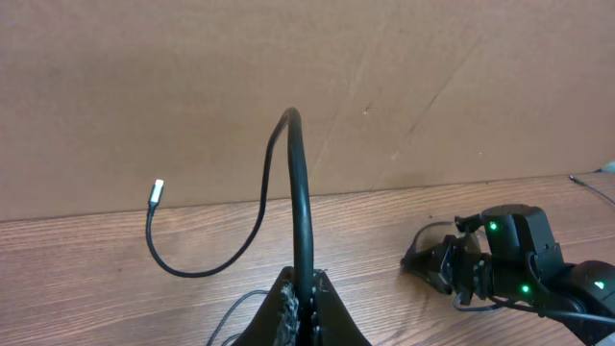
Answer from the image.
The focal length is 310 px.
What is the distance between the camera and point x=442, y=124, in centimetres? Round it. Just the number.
50
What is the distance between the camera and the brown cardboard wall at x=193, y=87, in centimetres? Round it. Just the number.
34
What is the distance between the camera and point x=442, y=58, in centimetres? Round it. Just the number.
38
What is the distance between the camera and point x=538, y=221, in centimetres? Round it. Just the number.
38
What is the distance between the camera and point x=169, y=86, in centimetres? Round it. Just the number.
34
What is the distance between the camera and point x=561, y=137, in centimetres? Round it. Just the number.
62
